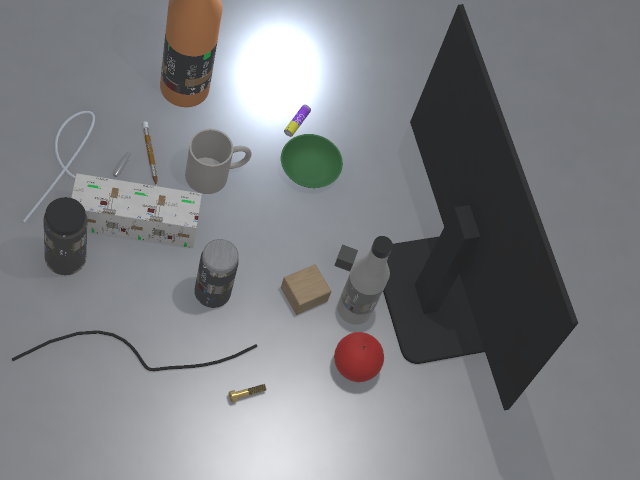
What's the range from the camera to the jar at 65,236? 2.09 metres.
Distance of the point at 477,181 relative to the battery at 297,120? 0.48 metres or so.
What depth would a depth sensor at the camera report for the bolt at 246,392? Somewhere near 2.15 metres.
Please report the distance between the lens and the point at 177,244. I'd say 2.26 metres.
